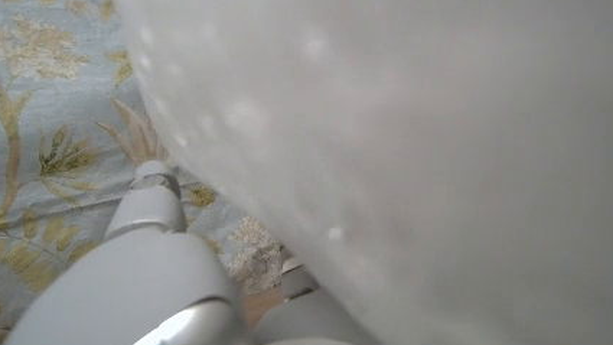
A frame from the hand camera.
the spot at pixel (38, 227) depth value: 0.353 meters
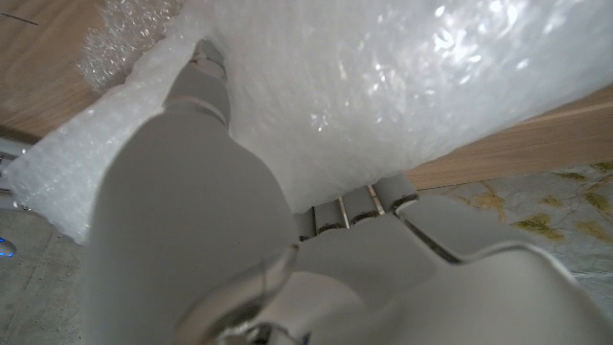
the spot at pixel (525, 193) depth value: 0.345 meters
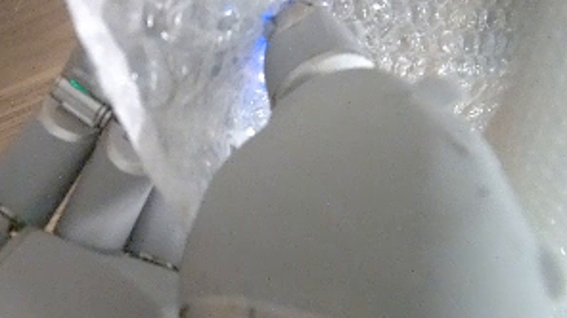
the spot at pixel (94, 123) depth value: 0.102 meters
